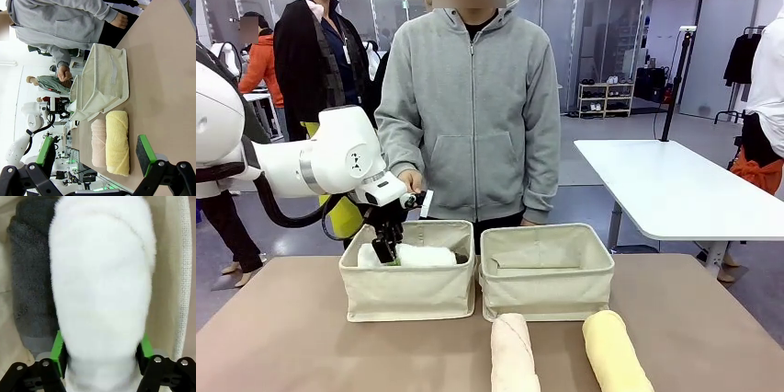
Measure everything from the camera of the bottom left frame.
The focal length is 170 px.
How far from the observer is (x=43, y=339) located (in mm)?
194

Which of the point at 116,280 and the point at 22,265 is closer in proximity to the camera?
the point at 116,280

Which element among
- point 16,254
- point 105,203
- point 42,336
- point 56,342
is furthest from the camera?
point 42,336

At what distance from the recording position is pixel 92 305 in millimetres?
109

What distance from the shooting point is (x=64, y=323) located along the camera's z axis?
4.69 inches

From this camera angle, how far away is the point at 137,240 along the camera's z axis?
103 mm

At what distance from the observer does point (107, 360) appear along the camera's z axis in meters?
0.117

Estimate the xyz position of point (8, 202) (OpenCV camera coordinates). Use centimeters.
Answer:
(-11.1, -11.3, 17.1)

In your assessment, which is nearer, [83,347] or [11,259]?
[83,347]

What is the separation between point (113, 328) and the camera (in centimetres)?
11.2

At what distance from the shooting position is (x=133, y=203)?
0.343 ft

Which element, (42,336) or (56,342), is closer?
(56,342)

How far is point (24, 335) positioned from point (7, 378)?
0.117 m

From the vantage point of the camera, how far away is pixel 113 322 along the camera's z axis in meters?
0.111

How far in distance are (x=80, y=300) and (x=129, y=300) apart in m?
0.032

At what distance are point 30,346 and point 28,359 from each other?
4.10 inches

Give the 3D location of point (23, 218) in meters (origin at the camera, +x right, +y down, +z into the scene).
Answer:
(-0.084, -0.085, 0.168)

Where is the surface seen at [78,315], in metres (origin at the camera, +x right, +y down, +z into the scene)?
(-0.013, 0.014, 0.113)

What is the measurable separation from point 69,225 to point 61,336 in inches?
3.24

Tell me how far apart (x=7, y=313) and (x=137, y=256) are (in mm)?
209

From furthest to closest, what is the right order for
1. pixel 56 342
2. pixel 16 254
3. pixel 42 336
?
pixel 42 336 > pixel 16 254 > pixel 56 342

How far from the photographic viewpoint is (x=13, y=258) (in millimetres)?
175

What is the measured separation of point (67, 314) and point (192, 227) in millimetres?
226
